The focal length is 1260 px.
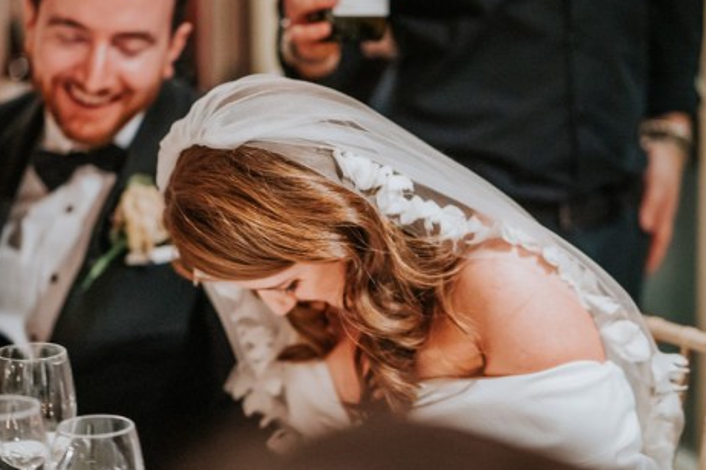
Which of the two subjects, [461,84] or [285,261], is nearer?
[285,261]

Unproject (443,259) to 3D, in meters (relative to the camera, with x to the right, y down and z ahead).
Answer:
(0.10, 0.03, 1.33)

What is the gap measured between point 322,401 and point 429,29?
50 centimetres

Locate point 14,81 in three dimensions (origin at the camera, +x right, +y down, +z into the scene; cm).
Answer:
(-64, -29, 239)

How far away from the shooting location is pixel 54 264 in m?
1.85

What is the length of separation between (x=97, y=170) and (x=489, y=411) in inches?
30.7

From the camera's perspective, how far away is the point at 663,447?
1.37 m

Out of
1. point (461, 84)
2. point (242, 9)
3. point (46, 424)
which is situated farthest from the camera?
point (242, 9)

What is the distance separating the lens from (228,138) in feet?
4.37

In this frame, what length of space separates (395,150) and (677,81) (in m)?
0.70

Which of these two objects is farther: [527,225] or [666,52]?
[666,52]

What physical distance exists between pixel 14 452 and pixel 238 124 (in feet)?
1.35

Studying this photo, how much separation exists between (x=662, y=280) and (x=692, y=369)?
0.29m

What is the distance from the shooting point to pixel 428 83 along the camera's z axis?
5.51ft

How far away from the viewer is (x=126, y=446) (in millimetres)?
1105

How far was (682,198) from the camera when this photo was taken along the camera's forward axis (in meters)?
2.40

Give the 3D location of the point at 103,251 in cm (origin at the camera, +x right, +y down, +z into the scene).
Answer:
(-35, 2, 179)

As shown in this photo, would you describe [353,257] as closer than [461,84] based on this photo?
Yes

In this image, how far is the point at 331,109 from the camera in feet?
4.45

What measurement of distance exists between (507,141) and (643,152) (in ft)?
0.84

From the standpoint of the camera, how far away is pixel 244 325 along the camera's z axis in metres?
1.60

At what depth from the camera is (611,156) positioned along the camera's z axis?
1717 mm

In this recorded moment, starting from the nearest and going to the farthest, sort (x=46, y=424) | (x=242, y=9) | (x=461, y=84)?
(x=46, y=424), (x=461, y=84), (x=242, y=9)
